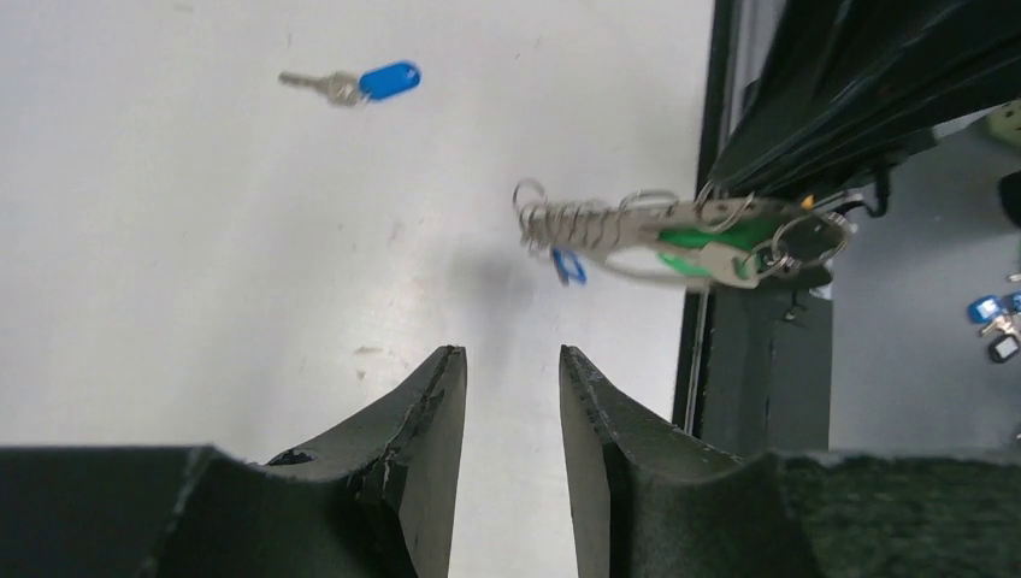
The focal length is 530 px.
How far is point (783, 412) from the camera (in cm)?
43.9
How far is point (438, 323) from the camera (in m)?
0.361
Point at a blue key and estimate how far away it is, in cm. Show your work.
Position in the image: (388, 81)
Edges: (361, 90), (419, 71)
Size in the image = sqrt((419 - 361)^2 + (90 - 71)^2) = 61 px
Actual size ≈ 4.7 cm
Distance = focal length * actual size / size in the image = 530 * 4.7 / 61 = 40.8 cm
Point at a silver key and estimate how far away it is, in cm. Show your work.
Position in the image: (335, 84)
Edges: (280, 74), (362, 93)
Size in the image = sqrt((362 - 280)^2 + (93 - 74)^2) = 84 px
Actual size ≈ 5.7 cm
Distance = focal length * actual size / size in the image = 530 * 5.7 / 84 = 36.0 cm
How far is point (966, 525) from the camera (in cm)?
3.1
